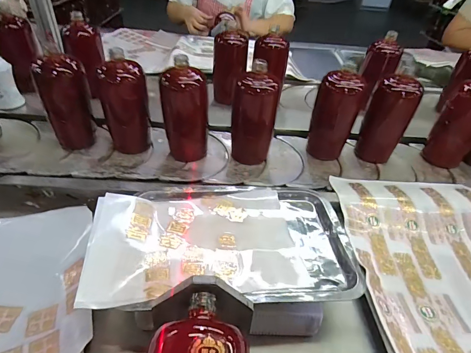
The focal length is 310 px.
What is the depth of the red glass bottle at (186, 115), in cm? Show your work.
Edges: (179, 54), (190, 162)
Physical size ~ 19.9 cm
Apparent size = sqrt((190 - 179)**2 + (162 - 54)**2) = 109 px
Distance from the camera = focal length * physical size / apparent size = 310 * 19.9 / 109 = 56.6 cm
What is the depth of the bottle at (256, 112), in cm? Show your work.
Edges: (262, 59), (244, 164)
Physical size ~ 20.1 cm
Apparent size = sqrt((262 - 244)**2 + (164 - 59)**2) = 107 px
Distance from the camera = focal length * physical size / apparent size = 310 * 20.1 / 107 = 58.2 cm
